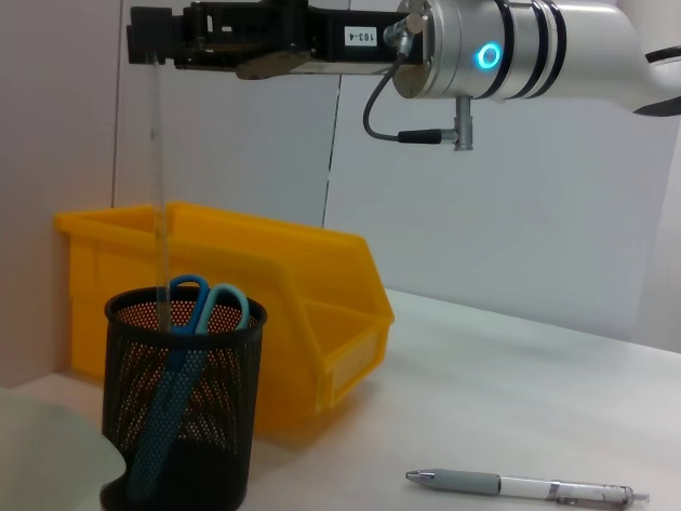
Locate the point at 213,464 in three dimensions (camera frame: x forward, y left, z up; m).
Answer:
(0.336, 0.065, -0.107)

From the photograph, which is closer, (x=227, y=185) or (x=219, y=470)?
(x=219, y=470)

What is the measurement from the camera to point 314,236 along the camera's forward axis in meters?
0.533

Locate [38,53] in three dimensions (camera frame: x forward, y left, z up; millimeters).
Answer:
(426, 195, 130)

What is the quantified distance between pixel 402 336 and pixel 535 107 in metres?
0.317

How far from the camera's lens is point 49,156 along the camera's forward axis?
45.0 cm

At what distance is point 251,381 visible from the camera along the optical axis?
34.3 cm

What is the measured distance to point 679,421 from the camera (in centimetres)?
55.5

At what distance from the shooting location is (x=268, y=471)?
1.298 ft

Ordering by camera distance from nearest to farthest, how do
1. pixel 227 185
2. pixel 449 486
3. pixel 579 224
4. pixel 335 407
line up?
pixel 449 486 → pixel 335 407 → pixel 227 185 → pixel 579 224

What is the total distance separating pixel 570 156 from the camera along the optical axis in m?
0.773

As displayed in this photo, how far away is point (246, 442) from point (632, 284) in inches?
22.59

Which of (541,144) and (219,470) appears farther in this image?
(541,144)

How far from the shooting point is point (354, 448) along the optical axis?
1.432 feet

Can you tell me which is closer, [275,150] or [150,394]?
[150,394]

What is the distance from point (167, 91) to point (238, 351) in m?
0.304

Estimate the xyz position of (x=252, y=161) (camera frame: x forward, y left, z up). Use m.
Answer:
(0.693, 0.093, 0.099)

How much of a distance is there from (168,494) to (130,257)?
0.176 meters

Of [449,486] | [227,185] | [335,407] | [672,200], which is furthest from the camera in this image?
[672,200]

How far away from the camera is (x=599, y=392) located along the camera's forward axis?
597 mm

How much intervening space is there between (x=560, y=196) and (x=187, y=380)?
0.588 meters

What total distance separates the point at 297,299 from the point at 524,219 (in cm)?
47.6

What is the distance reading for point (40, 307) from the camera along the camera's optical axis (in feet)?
1.535
